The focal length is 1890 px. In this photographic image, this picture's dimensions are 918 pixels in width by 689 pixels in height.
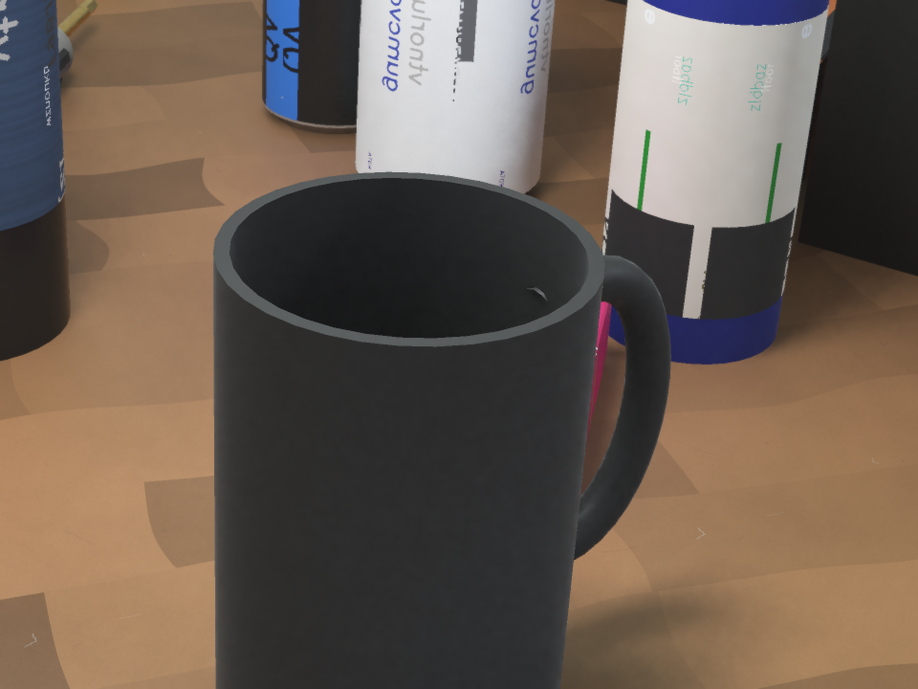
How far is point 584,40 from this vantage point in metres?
0.790

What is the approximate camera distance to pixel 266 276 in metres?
0.378

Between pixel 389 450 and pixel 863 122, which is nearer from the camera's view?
pixel 389 450

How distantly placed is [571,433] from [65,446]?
0.614ft

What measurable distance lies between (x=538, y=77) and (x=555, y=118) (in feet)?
0.309

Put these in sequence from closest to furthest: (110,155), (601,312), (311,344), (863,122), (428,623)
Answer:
(311,344)
(428,623)
(601,312)
(863,122)
(110,155)

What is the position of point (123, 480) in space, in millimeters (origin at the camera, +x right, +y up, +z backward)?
(-85, -35, -481)

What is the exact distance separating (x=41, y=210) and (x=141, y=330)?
5.0cm

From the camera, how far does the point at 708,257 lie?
1.755ft

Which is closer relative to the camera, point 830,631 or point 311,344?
point 311,344

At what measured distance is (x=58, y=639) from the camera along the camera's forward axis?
42.4cm

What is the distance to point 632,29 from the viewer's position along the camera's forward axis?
52.3cm

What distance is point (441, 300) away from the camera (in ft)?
1.306

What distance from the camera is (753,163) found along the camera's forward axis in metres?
0.522

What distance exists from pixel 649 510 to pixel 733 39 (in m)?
0.128

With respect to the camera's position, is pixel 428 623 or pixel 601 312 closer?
pixel 428 623

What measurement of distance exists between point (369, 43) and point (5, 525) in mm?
225

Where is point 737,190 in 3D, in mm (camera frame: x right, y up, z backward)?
(78, 43, -525)

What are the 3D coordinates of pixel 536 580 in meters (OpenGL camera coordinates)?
(0.015, -0.045, -0.362)

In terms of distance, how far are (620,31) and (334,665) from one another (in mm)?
494

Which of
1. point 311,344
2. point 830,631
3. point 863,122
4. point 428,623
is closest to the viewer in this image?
point 311,344

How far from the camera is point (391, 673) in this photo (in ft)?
1.174

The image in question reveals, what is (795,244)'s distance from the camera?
2.059ft
